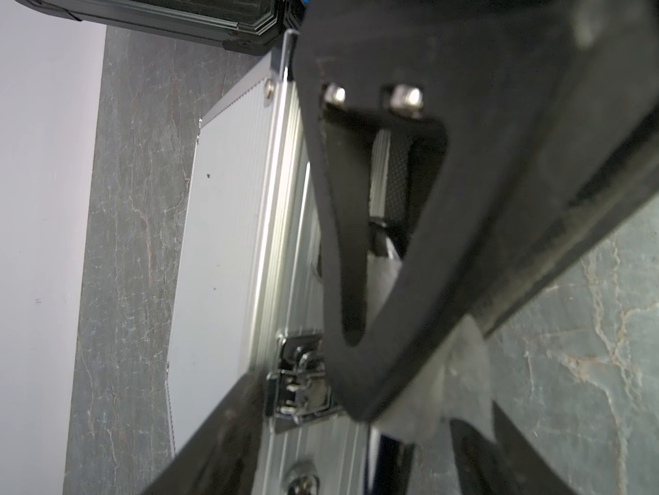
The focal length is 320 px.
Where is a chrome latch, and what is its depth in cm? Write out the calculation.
Pixel: (299, 392)
Edge pixels: (284, 338), (307, 423)
Size in the image = sqrt((307 - 284)**2 + (423 - 338)**2) = 88 px
True size ~ 2.4 cm
Distance = focal length * true size / size in the image = 320 * 2.4 / 88 = 8.7 cm
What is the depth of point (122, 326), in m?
0.418
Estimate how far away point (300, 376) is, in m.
0.090
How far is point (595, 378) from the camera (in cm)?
16.8
